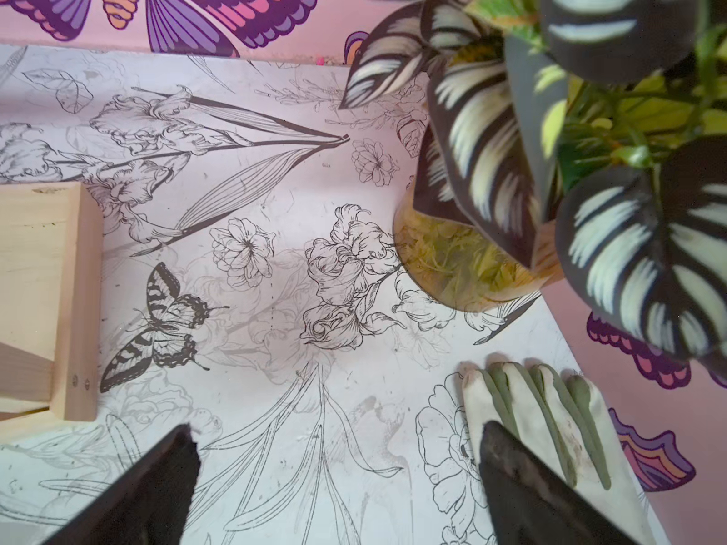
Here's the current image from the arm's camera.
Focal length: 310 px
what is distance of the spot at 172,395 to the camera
The estimated depth of the spot at 172,395 from the camera is 20.1 cm.

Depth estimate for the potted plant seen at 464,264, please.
Measured from the camera, the potted plant seen at 464,264 is 27.2 cm away.

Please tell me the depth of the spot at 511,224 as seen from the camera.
The z-distance from the camera to the spot at 511,224 is 9.0 cm.

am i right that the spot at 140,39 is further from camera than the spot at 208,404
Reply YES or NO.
YES

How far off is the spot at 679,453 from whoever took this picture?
The distance between the lens and the spot at 679,453 is 30.2 cm.

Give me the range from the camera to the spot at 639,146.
Seen from the camera, the spot at 639,146 lies at a depth of 10.6 cm.

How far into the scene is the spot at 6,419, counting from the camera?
From the lens, the spot at 6,419 is about 14.2 cm away.

